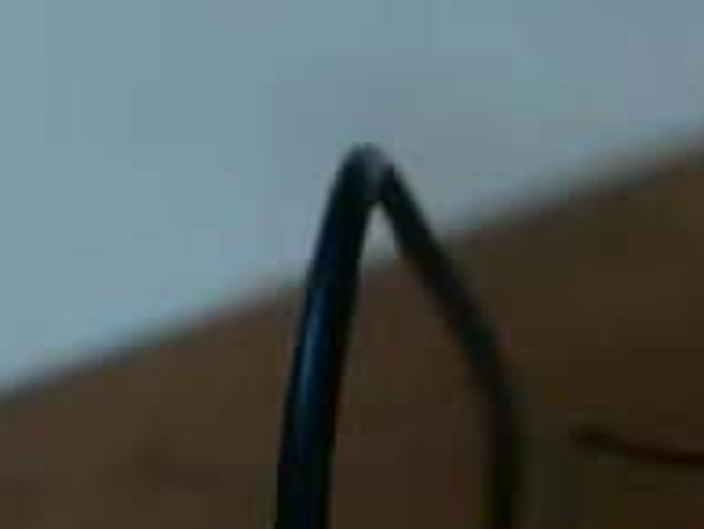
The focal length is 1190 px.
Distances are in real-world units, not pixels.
The spot at pixel column 654, row 326 lies at a distance from the spot at pixel column 16, row 476 of about 31.4 cm.
From the lens, the spot at pixel column 654, row 527 is about 49.6 cm away.
In this image, the depth of the spot at pixel column 348, row 388 is roughly 57.0 cm.
The direct distance between the spot at pixel column 476, row 16 and the spot at pixel column 698, row 366 works out to 18.6 cm.
From where the picture was taken, the spot at pixel column 242, row 187 is about 55.3 cm away.
